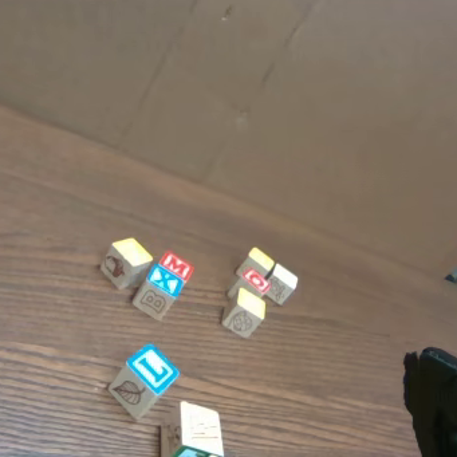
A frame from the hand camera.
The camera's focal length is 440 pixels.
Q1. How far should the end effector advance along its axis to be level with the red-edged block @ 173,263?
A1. 273 millimeters more.

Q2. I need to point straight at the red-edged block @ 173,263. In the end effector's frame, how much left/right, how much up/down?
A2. You'd move 3 millimeters left and 144 millimeters down.

